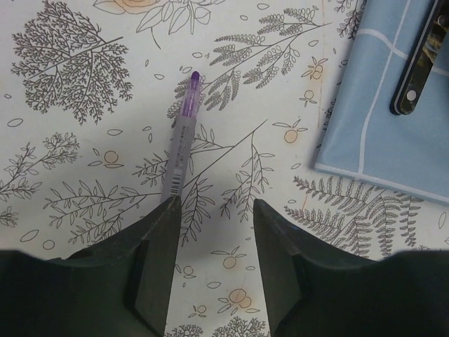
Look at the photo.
Q1. Suppose the knife at (421,64) gets packed so it sits right over the purple-grey pen at (182,137). In the photo, does the knife at (421,64) move left or right?
A1. Left

Q2. Consider two statements: the purple-grey pen at (182,137) is to the right of the knife at (421,64), and the purple-grey pen at (182,137) is to the left of the knife at (421,64). Which statement fails, the first claim or the second claim?
A2. The first claim

